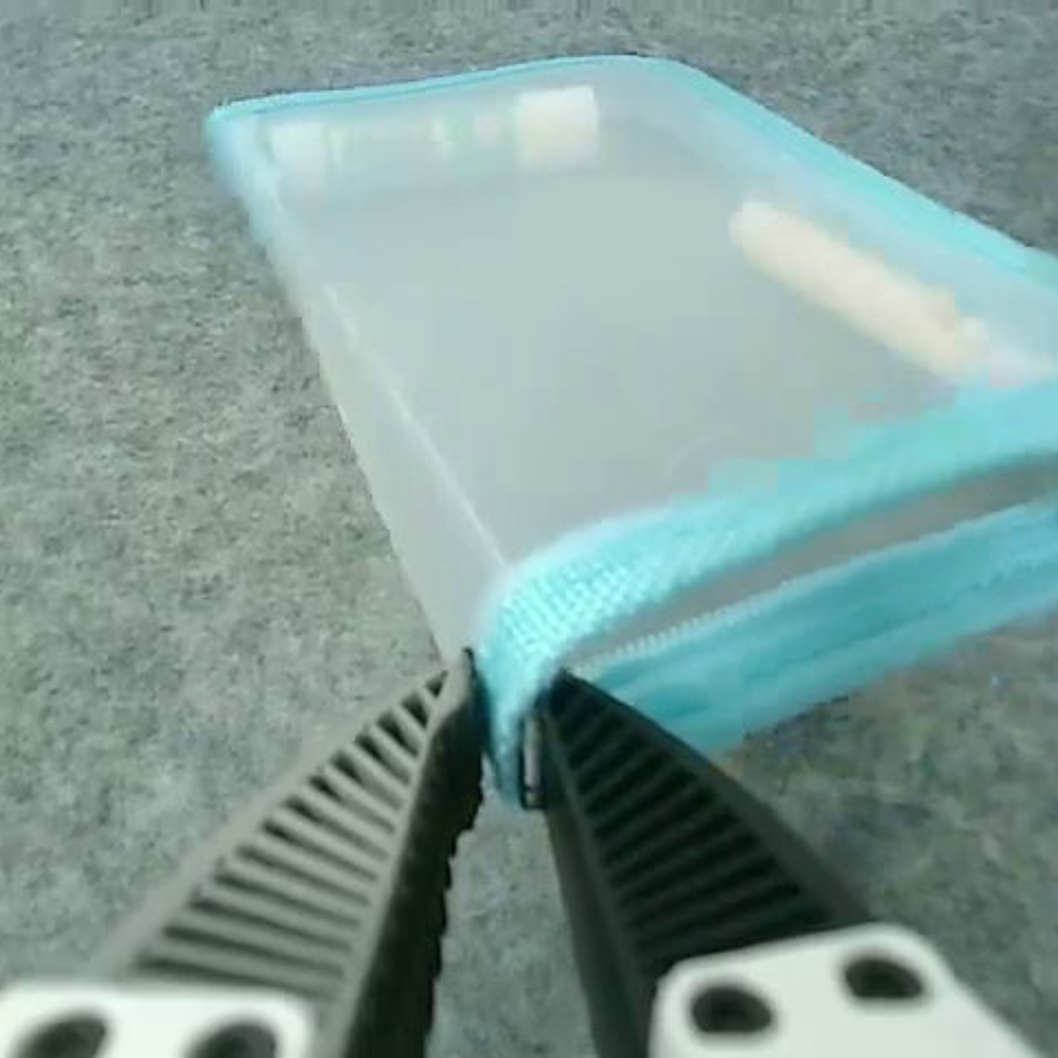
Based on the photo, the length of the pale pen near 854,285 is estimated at sixty-five millimetres.
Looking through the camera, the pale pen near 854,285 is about two hundred twenty-one millimetres away.
